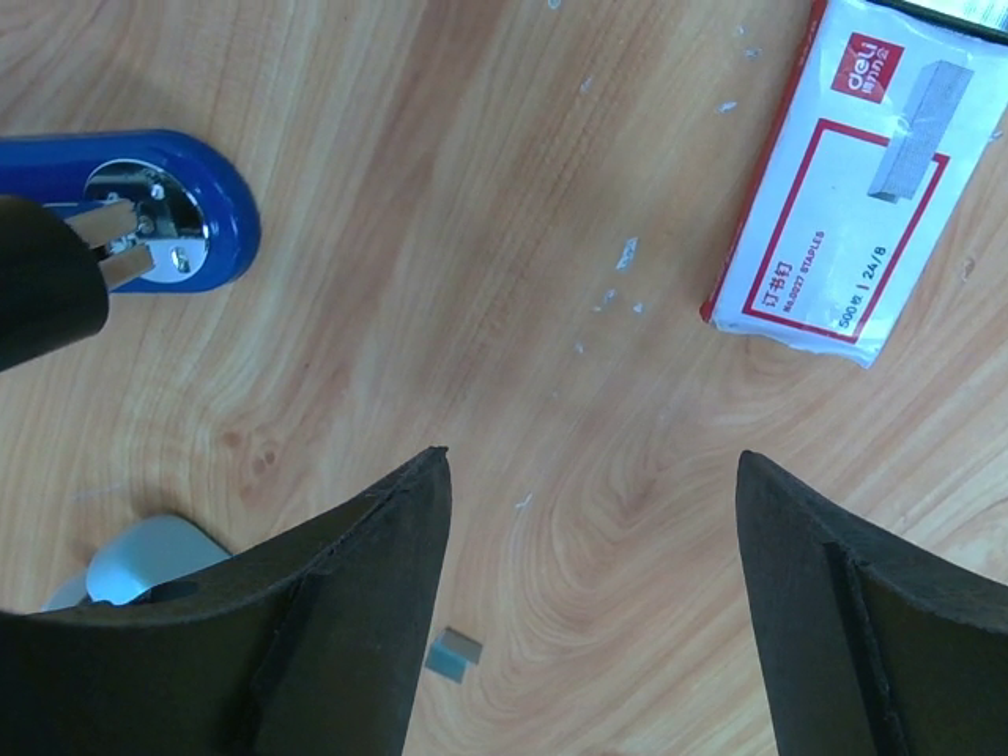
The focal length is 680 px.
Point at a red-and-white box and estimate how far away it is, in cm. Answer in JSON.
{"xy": [903, 85], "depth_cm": 12.5}
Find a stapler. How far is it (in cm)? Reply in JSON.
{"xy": [151, 221], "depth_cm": 15.2}
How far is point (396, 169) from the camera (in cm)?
15.2
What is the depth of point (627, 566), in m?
0.20
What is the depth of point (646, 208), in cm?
15.2
